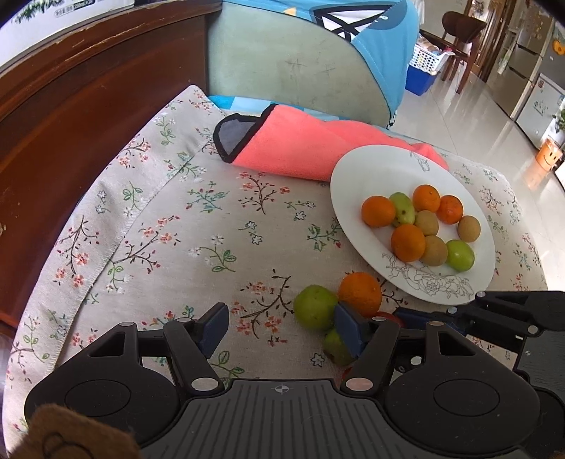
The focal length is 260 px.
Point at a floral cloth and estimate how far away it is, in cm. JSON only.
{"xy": [175, 231], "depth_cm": 21.8}
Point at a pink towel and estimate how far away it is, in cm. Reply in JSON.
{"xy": [285, 141], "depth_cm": 26.6}
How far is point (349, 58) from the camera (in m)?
0.306
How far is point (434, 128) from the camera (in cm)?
112.6
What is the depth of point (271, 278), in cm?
20.3
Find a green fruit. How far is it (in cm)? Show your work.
Pixel: (314, 303)
Opposite edges: (310, 329), (318, 285)
Span in pixels = √((318 - 310)² + (329 - 285)²) = 45 px
Actual span ≈ 3.0 cm
Distance = focal length × actual span / span in pixels = 260 × 3.0 / 45 = 17.3 cm
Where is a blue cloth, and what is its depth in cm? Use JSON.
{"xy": [381, 29], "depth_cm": 25.5}
